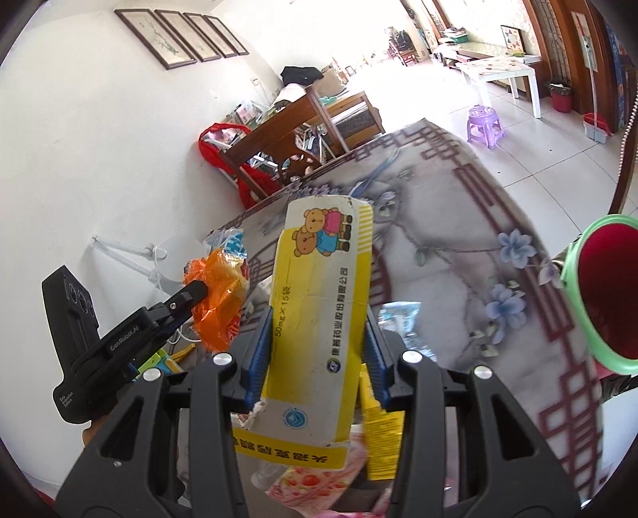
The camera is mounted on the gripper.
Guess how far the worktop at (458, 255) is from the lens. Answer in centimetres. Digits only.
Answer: 31
